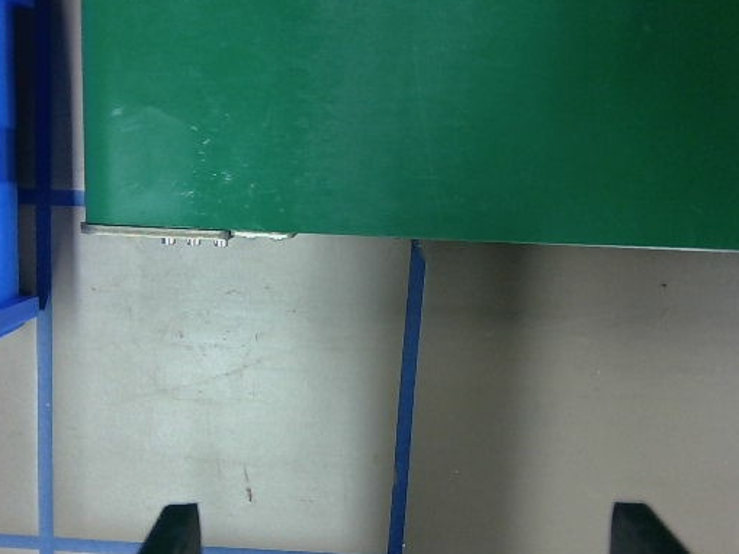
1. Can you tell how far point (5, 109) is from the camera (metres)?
0.394 metres.
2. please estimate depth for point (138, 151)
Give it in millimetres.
350 millimetres.
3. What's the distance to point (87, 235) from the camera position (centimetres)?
42.6 centimetres.
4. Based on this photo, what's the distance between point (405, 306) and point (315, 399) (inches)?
3.4 inches.
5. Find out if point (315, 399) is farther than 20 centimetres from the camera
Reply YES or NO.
YES.
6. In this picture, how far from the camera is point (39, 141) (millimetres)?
415 millimetres.
